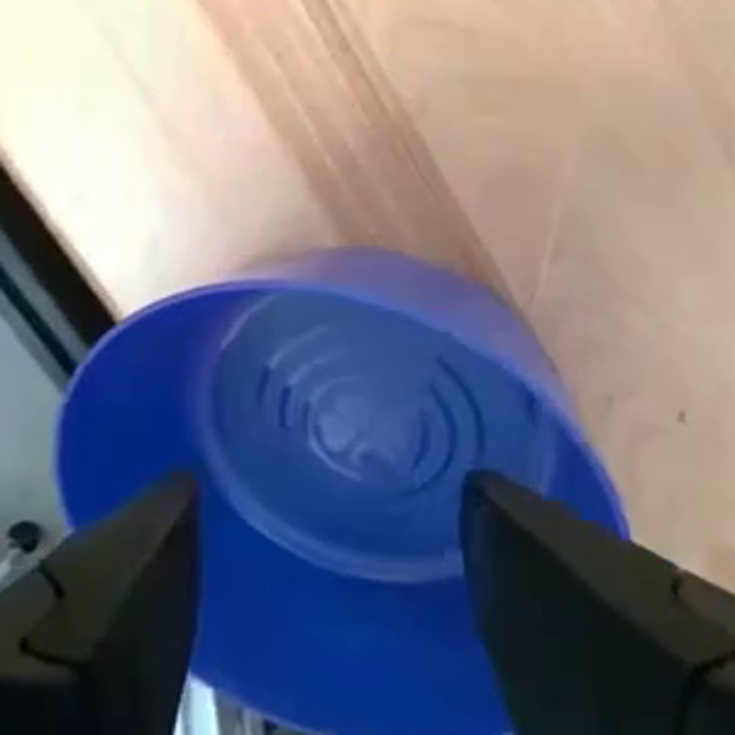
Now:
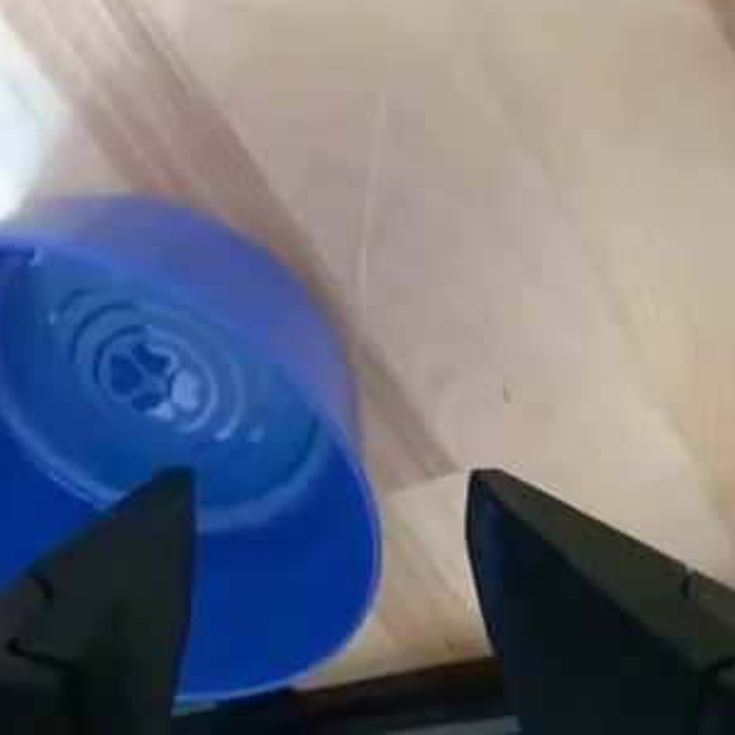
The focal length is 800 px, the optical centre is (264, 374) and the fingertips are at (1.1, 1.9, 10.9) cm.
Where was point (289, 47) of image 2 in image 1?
[491, 62]
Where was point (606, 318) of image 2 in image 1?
out of view
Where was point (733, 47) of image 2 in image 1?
out of view
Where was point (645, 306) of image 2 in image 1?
out of view
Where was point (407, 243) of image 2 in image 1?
[593, 257]
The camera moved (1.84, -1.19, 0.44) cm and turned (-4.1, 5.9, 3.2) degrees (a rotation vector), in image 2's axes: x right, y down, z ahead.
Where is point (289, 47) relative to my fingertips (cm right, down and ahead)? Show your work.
Match in image 1: (491, 62)
Lens distortion: small
Without the rotation = (491, 62) rotated by (4.1, -5.9, -3.2) degrees = (391, -8)
Shift in x = 391 − 289 = 102 px
Pixels from centre = 391 − 264 = 127 px
Depth = (focal length × move right − pixels from centre × move ahead) / shift = (800 × 1.84 − 127 × 0.44) / 102 = (1472 − 55.88) / 102 = 1416.12 / 102 = 13.9 cm
Right of the camera = (x − centre x) × depth / focal length = (289 − 264) × 13.9 / 800 = 0.4 cm
Down from the camera = (y − centre y) × depth / focal length = (47 − 374) × 13.9 / 800 = -5.7 cm
From the fingertips = (right, down, depth) − fingertips = (0.4, -5.7, 13.9) − (1.1, 1.9, 10.9) = (-0.7, -7.6, 3.0) cm
Between the fingers? no
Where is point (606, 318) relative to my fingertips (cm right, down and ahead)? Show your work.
Match in image 1: out of view, so can't triangulate
Depth ≈ 15.1 cm
Right of the camera = (x − centre x) × depth / focal length = (606 − 264) × 15.1 / 800 = 6.5 cm
Down from the camera = (y − centre y) × depth / focal length = (318 − 374) × 15.1 / 800 = -1.1 cm
From the fingertips = (right, down, depth) − fingertips = (6.5, -1.1, 15.1) − (1.1, 1.9, 10.9) = (5.4, -3.0, 4.2) cm
Between the fingers? no
